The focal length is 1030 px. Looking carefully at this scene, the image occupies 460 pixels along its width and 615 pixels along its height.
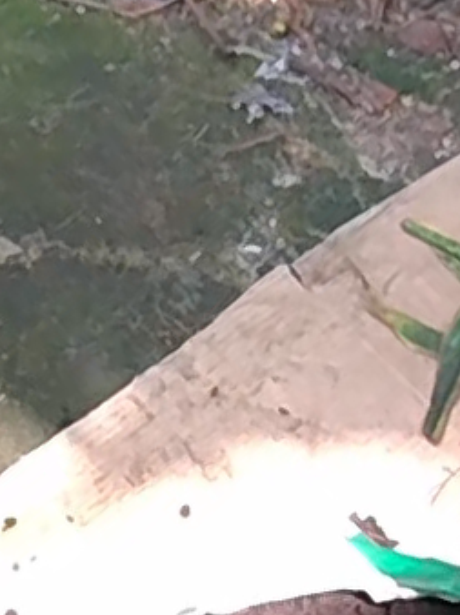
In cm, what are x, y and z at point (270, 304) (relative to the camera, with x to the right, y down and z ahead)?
(3.2, -0.2, 82.5)

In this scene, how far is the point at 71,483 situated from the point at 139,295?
0.571 feet

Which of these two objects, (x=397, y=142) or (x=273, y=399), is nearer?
(x=273, y=399)

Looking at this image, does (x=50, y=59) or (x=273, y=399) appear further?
(x=50, y=59)

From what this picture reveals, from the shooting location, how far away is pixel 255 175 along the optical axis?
0.927 m

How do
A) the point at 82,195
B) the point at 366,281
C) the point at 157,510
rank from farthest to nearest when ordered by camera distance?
the point at 82,195 → the point at 366,281 → the point at 157,510

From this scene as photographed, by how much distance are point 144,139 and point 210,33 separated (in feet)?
0.474

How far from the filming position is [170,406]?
78.0cm

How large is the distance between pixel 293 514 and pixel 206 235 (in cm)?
27.0

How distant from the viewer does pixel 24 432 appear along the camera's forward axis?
2.598 ft

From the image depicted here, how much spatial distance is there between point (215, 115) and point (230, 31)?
130 millimetres

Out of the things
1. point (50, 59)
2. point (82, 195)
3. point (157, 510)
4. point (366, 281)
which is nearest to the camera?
point (157, 510)

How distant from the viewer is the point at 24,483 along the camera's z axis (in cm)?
75.2

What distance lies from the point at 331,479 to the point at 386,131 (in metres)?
0.385

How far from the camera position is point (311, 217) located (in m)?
0.888

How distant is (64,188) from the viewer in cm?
93.6

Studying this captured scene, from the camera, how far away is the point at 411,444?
0.747m

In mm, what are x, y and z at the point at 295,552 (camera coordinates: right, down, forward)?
(45, 167, 698)

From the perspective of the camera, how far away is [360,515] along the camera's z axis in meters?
0.706

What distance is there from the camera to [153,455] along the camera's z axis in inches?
29.80

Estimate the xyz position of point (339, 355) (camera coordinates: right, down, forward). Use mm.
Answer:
(84, 37, 793)

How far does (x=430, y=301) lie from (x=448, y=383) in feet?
0.268

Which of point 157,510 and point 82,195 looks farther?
point 82,195
